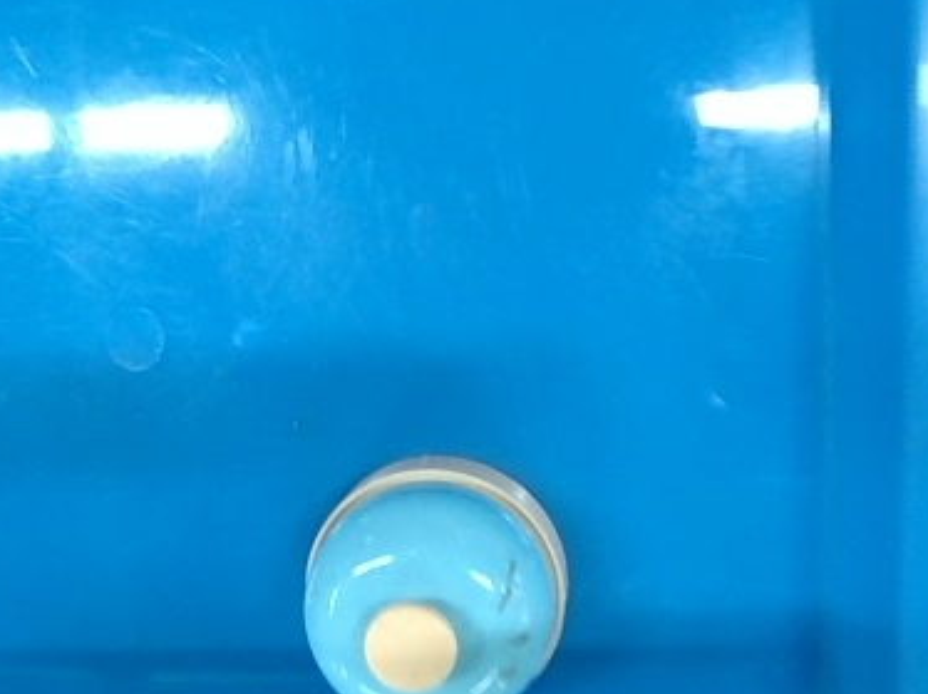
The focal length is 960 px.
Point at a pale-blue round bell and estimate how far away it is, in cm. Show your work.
Pixel: (435, 593)
Edge pixels: (306, 596), (566, 596)
Span in the image = 566 − 306 = 260 px
Physical span ≈ 6.1 cm
Distance from the camera = focal length × physical span ÷ span in the image = 960 × 6.1 ÷ 260 = 22.5 cm
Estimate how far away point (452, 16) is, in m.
0.227
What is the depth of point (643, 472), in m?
0.241
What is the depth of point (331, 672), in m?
0.220
